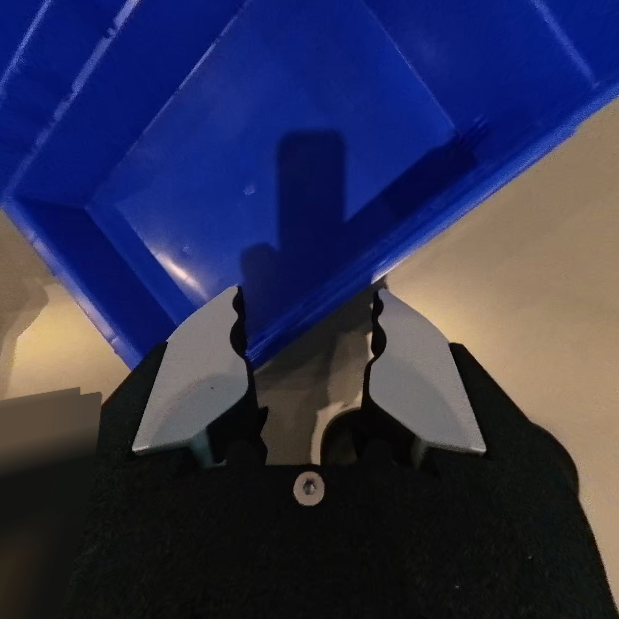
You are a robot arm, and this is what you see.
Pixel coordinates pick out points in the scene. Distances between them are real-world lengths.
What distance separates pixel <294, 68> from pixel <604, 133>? about 199 mm
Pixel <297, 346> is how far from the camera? about 222 mm
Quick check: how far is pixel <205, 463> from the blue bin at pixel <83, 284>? about 201 mm
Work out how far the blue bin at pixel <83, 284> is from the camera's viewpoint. about 193 mm
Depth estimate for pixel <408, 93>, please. about 170 mm
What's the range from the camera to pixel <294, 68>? about 181 mm
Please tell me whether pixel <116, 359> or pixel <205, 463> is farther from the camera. pixel <116, 359>
